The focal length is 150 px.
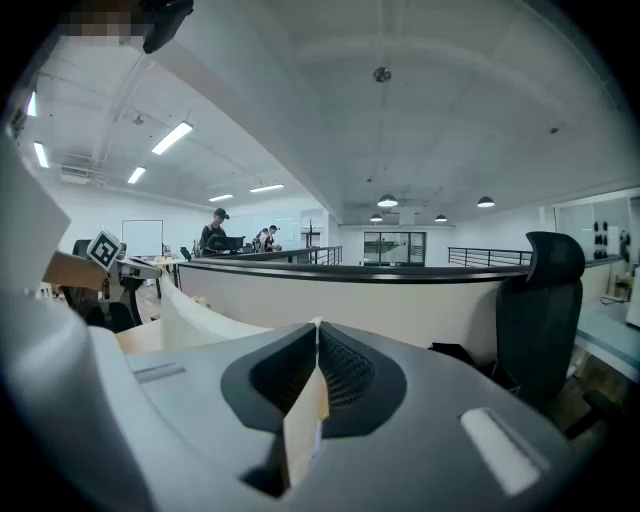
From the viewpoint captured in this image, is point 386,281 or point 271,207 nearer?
point 386,281

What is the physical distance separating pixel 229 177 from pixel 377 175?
202.32 inches

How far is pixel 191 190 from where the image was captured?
14.780ft

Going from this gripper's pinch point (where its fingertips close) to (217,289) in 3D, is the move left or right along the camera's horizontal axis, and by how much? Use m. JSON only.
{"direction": "left", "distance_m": 0.424}

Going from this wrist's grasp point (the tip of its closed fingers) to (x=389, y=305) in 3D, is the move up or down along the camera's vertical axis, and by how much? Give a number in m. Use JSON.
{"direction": "down", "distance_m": 0.108}

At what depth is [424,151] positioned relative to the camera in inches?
117.27

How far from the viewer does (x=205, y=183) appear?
15.641ft

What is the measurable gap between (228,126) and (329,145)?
7.569 ft

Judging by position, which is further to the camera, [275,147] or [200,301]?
[275,147]

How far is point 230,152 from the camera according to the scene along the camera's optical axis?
3271mm

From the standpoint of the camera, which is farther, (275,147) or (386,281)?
(275,147)

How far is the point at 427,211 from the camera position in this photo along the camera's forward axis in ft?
17.904

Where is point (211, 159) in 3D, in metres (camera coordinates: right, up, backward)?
(-3.125, 2.603, -3.389)

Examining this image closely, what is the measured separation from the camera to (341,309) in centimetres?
43.7

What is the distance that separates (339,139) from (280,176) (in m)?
2.628

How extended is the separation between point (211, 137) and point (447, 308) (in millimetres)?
4524

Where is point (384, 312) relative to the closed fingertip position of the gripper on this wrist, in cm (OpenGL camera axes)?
(19.5, -13.1, -30.2)

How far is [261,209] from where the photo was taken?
556.0 centimetres

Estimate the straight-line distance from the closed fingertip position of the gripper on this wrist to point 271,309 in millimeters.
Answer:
446

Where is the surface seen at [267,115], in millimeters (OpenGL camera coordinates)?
(-485, 1231, -1066)

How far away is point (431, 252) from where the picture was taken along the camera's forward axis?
5555 millimetres

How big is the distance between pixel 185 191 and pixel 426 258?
9894mm

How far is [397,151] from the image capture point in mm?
3206

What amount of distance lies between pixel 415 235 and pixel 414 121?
177.91 inches

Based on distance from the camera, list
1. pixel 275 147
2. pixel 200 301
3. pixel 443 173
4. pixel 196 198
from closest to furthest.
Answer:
pixel 200 301, pixel 275 147, pixel 443 173, pixel 196 198

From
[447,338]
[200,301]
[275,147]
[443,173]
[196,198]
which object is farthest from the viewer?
[196,198]

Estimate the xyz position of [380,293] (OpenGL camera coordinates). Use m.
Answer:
(0.172, -0.124, -0.409)
